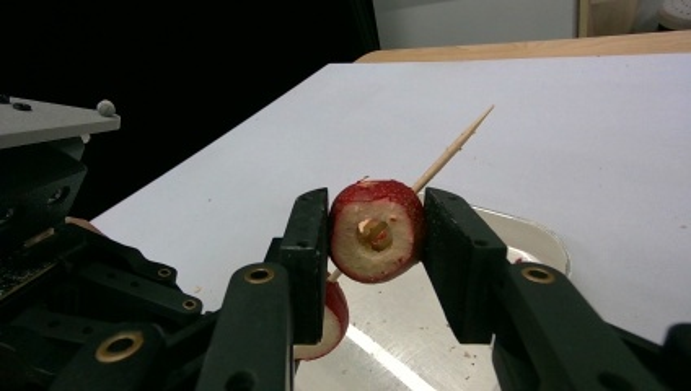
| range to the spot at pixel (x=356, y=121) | 41 cm |
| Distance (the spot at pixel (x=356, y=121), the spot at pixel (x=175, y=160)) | 101 cm |
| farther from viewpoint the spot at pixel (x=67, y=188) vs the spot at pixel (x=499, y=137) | the spot at pixel (x=499, y=137) |
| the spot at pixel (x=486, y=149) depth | 28 cm |
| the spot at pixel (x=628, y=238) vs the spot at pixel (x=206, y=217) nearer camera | the spot at pixel (x=628, y=238) |
